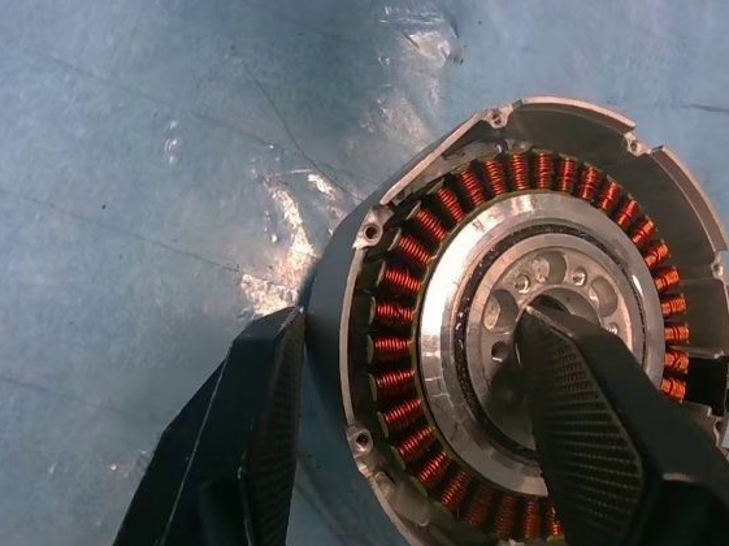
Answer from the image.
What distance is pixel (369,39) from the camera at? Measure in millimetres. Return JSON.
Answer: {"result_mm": 133}
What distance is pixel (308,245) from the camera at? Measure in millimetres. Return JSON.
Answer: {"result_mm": 118}
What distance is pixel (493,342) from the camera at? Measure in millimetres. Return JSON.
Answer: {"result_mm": 101}
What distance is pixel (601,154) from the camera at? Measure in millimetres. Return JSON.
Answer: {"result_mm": 115}
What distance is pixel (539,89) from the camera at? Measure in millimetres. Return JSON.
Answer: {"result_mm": 144}
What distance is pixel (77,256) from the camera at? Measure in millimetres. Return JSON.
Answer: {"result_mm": 104}
